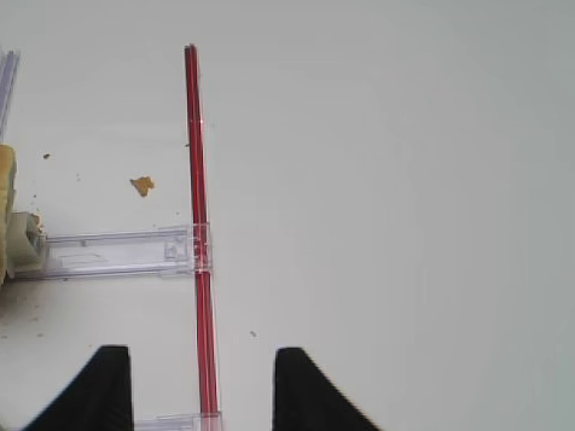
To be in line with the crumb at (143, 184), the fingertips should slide 4.4 cm left.
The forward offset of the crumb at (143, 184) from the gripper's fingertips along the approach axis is 32.7 cm.
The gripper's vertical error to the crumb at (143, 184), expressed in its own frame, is 5.7 cm down.
